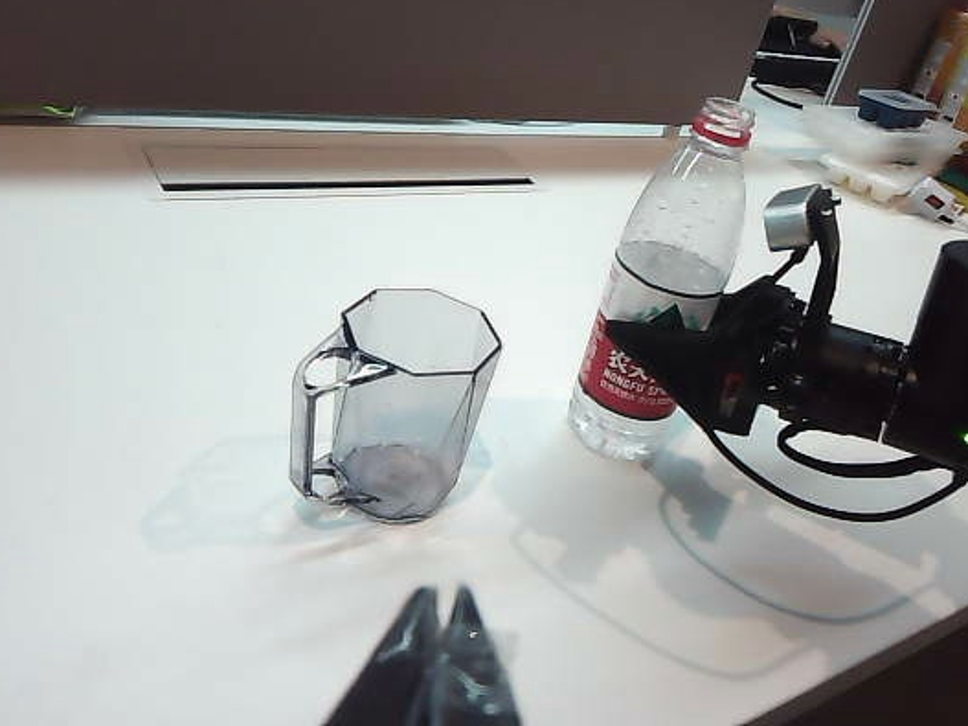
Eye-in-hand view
- How far off is the mug at (417, 353) from the hand's fingertips? (in millimeters) Roughly is fine.
= 369
- how far forward must the claw go to be level with the bottle at (682, 234)
(in millimeters) Roughly is fine.
= 359
- Sideways, where's the bottle at (682, 234) compared to the fingertips? (in millimeters) Roughly is fine. Use signs: + is right.
= 94
